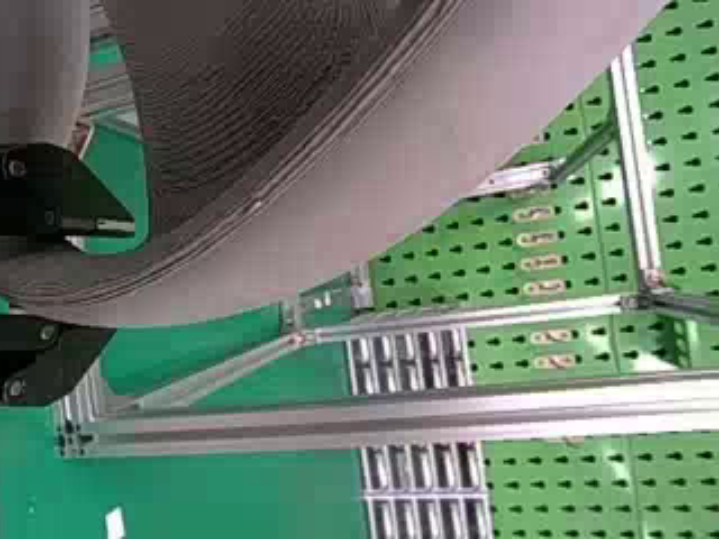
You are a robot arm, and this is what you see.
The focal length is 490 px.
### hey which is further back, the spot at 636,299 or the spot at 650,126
spot at 650,126

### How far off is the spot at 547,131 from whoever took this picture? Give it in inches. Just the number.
38.8

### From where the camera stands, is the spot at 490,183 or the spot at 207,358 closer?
spot at 207,358

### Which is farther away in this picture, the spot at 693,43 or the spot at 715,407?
spot at 693,43

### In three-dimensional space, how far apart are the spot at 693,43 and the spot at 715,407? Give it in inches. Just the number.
39.1

